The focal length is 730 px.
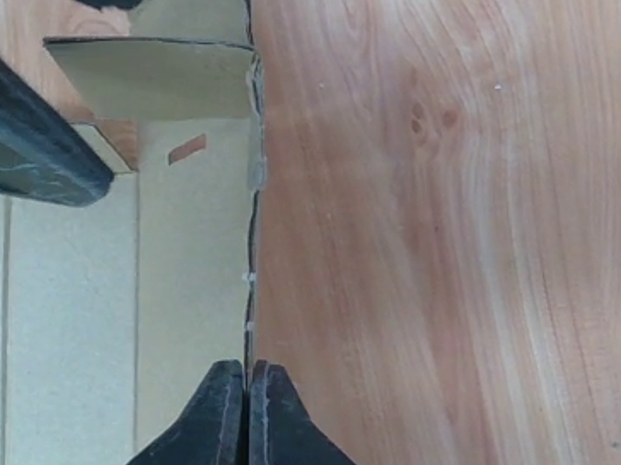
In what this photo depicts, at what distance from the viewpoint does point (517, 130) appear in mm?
257

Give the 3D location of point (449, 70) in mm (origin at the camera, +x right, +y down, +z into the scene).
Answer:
(46, -54, 259)

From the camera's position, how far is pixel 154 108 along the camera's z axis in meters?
0.155

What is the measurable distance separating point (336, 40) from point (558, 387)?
5.53 inches

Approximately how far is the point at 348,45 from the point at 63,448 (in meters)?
0.175

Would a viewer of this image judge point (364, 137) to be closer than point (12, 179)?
No

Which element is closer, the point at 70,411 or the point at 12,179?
the point at 12,179

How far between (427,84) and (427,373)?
0.099 metres

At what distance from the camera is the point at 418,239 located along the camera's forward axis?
255mm

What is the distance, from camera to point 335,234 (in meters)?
0.256

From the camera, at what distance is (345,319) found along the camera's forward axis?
0.832 feet

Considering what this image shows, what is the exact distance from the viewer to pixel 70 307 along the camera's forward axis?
25.5cm

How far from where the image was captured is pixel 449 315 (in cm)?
25.3

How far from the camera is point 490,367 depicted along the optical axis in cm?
25.1

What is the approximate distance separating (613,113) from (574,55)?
0.077ft

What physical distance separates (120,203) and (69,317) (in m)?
0.045

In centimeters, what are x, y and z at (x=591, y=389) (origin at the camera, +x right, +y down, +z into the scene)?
(9.3, 5.3, 25.0)

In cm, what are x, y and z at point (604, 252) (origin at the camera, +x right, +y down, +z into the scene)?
(9.7, 0.7, 25.4)

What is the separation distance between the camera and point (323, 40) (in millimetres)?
261

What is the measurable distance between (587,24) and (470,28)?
0.126 ft
